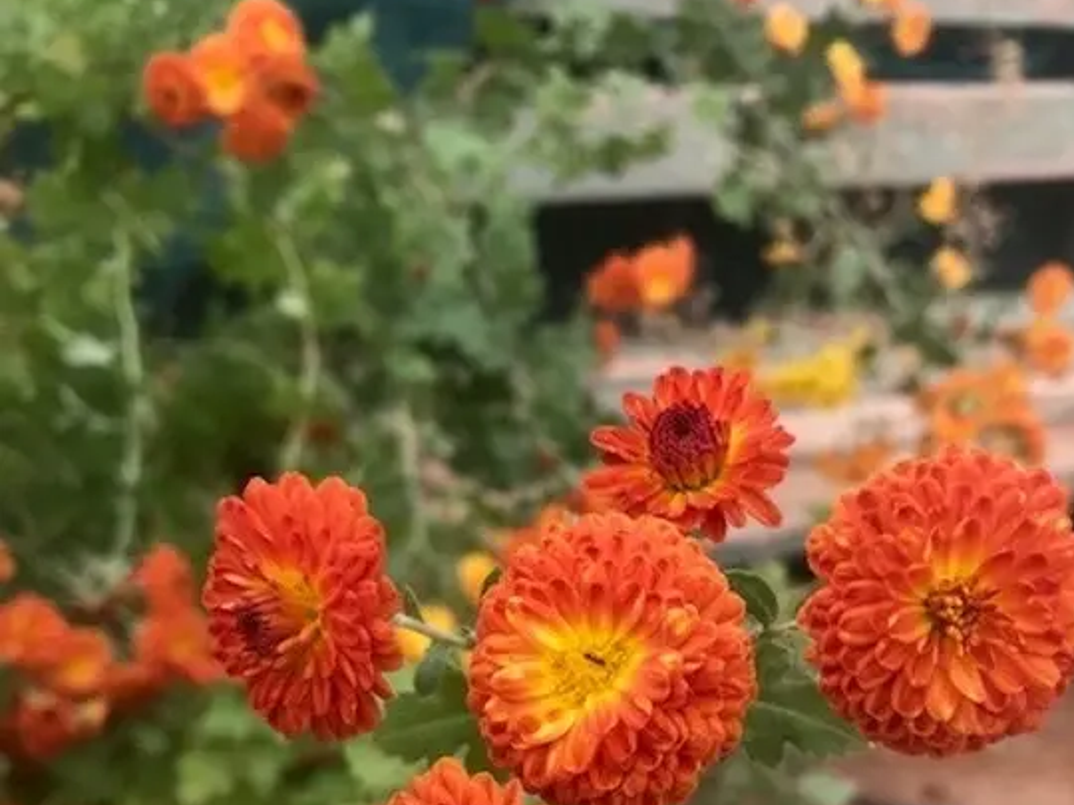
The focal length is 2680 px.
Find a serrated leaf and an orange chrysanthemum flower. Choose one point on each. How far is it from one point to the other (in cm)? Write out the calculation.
Serrated leaf: at (796, 724), depth ≈ 48.2 cm
Orange chrysanthemum flower: at (949, 603), depth ≈ 43.6 cm
Difference in the image plane ≈ 2.9 cm
Depth difference = 48.2 − 43.6 = 4.6 cm
Straight-line distance = √(difference in the image plane² + depth difference²) = √(2.9² + 4.6²) = 5.4 cm
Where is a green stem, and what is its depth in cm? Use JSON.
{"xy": [134, 398], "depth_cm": 87.1}
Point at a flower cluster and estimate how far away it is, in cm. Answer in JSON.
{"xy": [649, 708], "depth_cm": 42.8}
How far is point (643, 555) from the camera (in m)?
0.434
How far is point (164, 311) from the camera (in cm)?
102.6
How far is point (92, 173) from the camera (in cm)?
86.5
